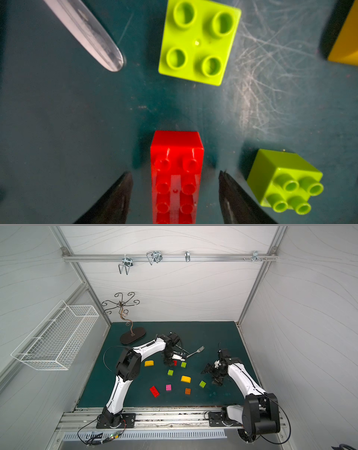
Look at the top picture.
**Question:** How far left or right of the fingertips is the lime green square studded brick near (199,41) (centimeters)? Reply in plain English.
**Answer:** Taken left-right from the claw, the lime green square studded brick near (199,41) is located 1.1 centimeters to the right.

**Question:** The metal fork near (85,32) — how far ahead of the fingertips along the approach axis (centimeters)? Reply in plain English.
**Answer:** The axial distance from the jaws to the metal fork near (85,32) is 1.9 centimeters.

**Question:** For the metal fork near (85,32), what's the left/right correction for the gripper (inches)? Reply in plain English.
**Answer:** The left/right gap between the gripper fingers and the metal fork near (85,32) measures 2.0 inches to the left.

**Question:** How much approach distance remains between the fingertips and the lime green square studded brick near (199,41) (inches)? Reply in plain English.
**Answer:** Along where the gripper points, the separation between its tips and the lime green square studded brick near (199,41) is 0.3 inches.

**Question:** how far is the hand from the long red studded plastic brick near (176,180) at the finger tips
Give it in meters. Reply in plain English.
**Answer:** The Euclidean distance from the gripper fingertips to the long red studded plastic brick near (176,180) is 0.020 meters.

